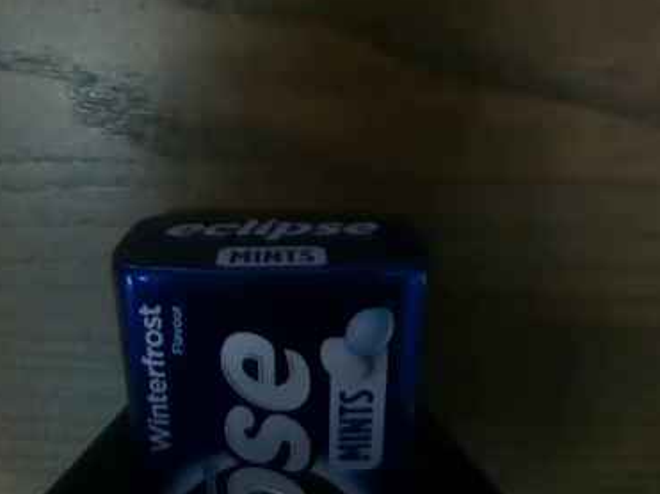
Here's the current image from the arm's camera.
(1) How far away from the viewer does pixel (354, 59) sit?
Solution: 86 mm
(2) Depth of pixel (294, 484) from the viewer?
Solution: 70 mm
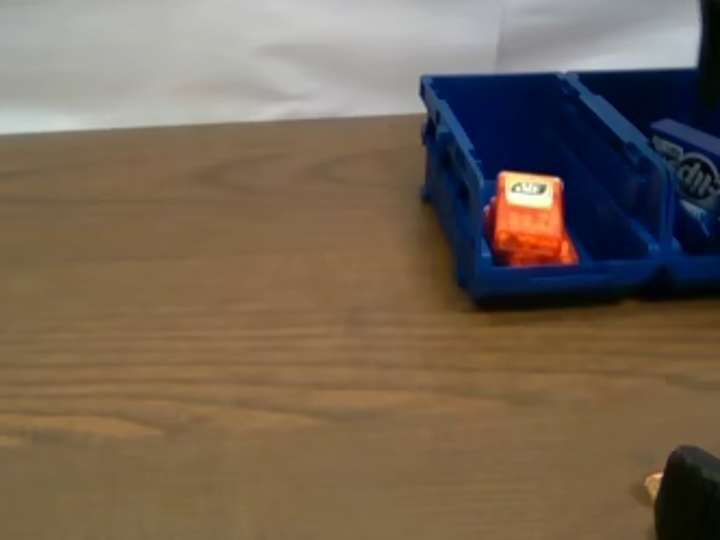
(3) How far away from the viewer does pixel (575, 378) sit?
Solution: 359 mm
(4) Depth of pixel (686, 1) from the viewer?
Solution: 592 mm
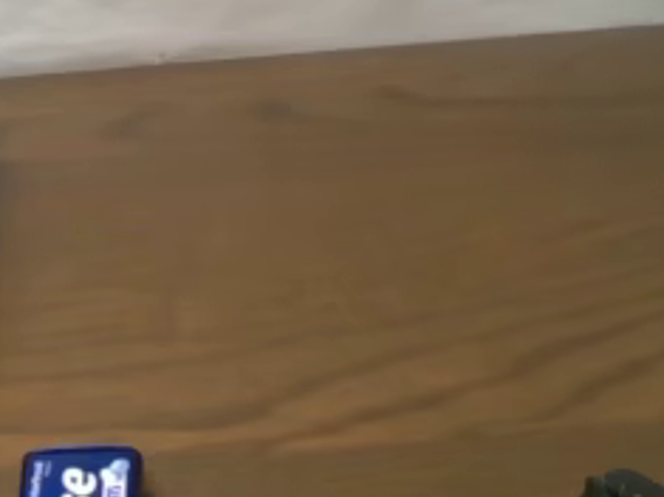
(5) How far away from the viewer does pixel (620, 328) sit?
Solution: 399 mm
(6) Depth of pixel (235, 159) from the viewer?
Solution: 503 mm
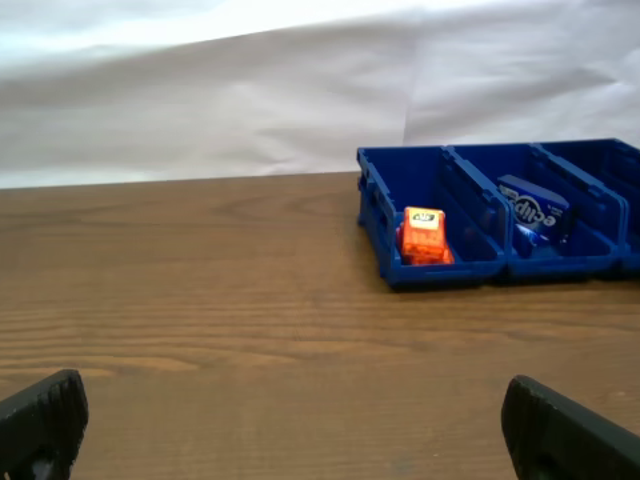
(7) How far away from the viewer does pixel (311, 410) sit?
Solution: 289 mm
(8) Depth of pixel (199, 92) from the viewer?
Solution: 541 mm
